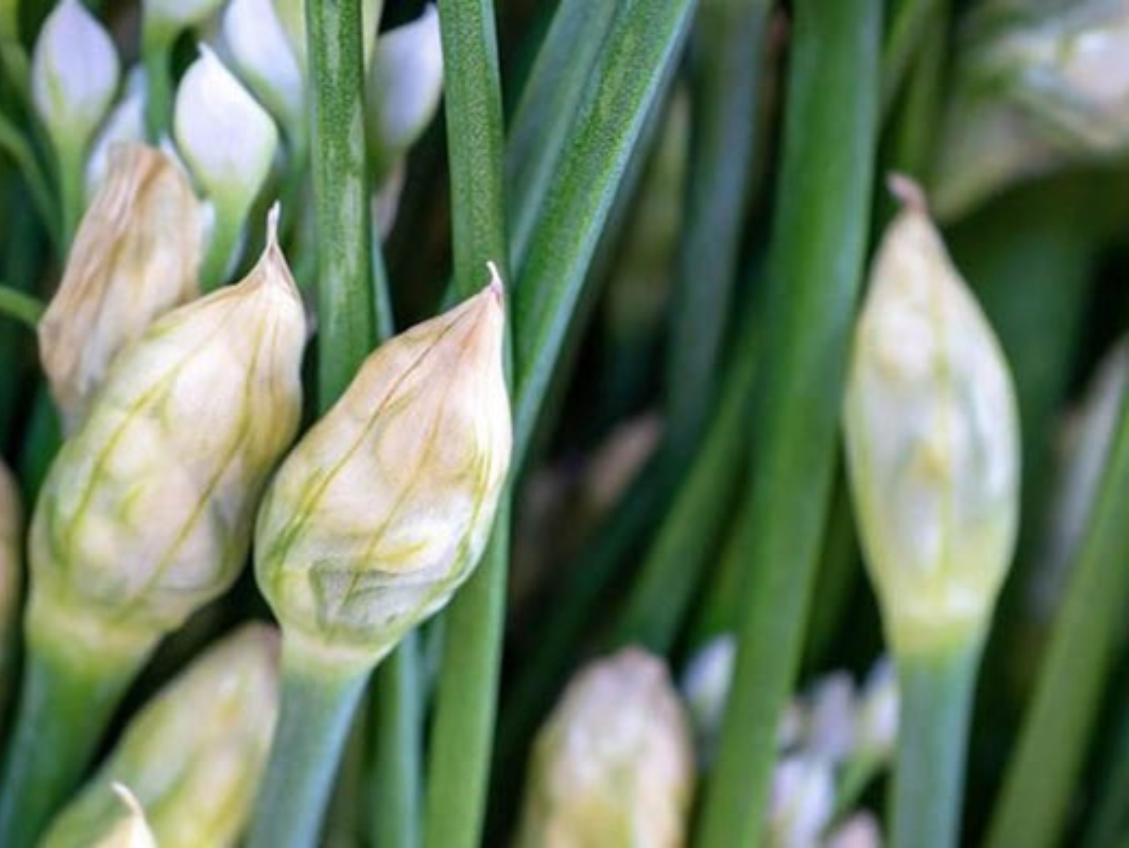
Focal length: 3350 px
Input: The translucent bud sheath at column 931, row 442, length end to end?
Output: approximately 2.3 cm
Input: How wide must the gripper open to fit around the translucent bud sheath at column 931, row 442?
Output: approximately 0.8 cm
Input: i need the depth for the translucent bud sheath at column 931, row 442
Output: approximately 16.6 cm
